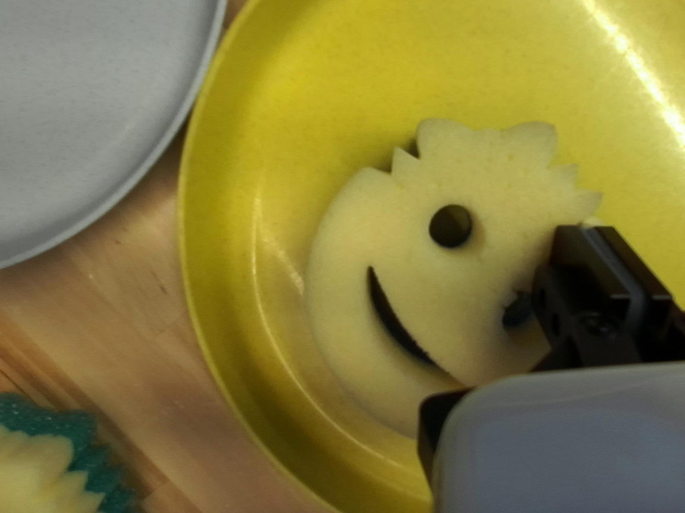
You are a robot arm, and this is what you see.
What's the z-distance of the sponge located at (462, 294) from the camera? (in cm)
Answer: Roughly 15.5 cm.
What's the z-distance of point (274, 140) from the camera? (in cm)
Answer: Roughly 19.1 cm.
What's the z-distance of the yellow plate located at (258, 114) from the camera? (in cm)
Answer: Roughly 18.8 cm.
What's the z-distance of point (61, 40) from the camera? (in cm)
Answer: Roughly 19.1 cm.
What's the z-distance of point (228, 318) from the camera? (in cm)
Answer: Roughly 19.3 cm.
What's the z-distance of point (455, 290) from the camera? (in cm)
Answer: Roughly 15.5 cm.
